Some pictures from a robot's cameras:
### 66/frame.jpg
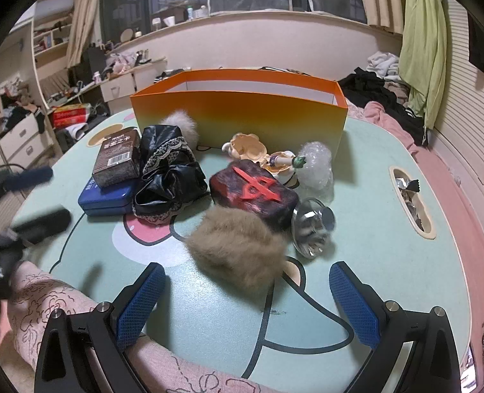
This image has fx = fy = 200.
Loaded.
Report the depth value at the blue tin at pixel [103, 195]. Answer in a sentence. Its depth is about 13.9 centimetres.
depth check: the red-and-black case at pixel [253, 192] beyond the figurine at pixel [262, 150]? no
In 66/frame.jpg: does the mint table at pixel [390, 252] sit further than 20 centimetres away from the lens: no
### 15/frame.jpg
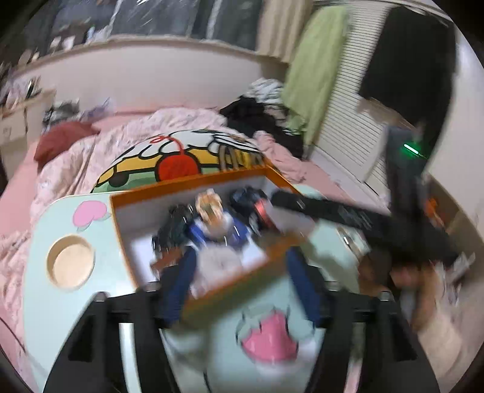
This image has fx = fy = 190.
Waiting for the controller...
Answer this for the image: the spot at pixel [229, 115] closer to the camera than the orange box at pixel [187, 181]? no
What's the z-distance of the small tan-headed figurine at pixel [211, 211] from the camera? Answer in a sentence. It's 21.8 centimetres away.
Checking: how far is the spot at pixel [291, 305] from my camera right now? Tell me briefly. Estimated at 19.8 centimetres.
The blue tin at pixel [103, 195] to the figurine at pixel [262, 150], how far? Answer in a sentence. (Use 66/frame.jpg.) It comes to 14.6 centimetres.
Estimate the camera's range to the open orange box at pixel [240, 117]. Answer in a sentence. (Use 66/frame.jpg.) It's about 16.7 centimetres away.
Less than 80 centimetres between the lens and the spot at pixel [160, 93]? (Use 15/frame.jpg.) no
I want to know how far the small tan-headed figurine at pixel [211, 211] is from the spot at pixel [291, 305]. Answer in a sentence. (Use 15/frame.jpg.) I'd say 15.0 centimetres.
